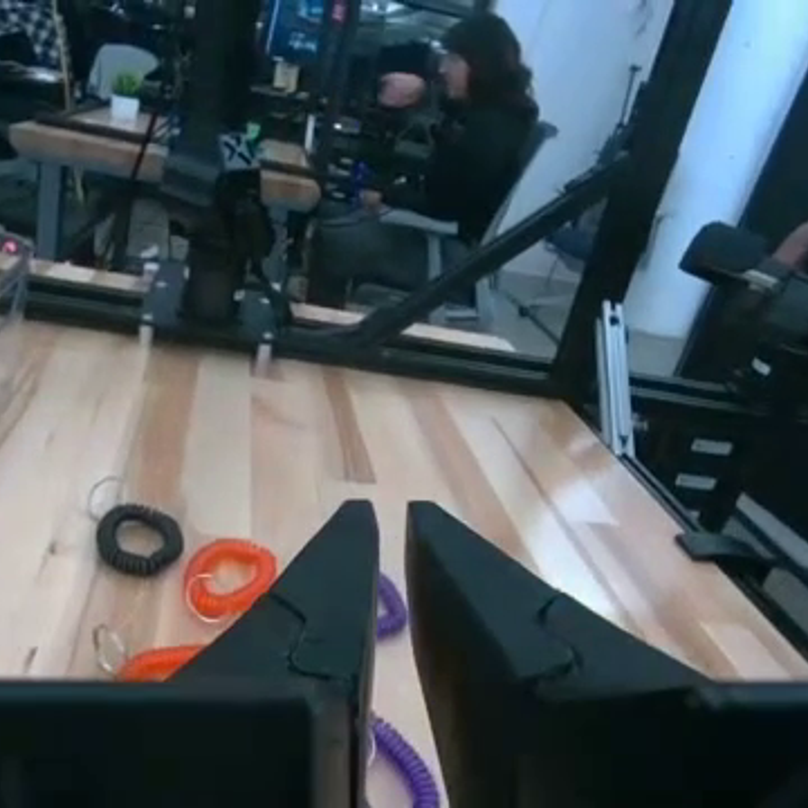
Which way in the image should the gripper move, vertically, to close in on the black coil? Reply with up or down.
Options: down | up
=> down
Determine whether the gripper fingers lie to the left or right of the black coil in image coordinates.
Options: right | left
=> right
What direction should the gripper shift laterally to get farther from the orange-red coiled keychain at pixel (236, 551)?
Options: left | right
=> right
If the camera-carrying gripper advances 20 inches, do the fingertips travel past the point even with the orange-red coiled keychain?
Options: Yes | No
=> Yes
